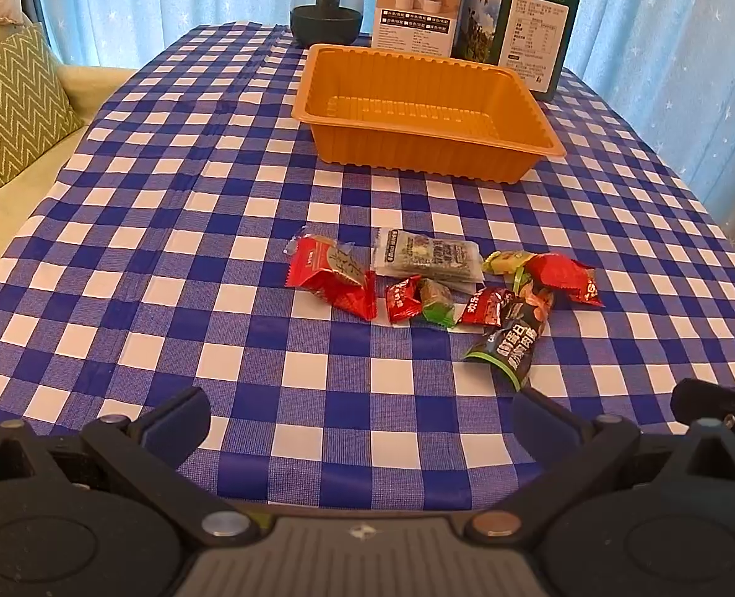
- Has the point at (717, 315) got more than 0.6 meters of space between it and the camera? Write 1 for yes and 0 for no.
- 0
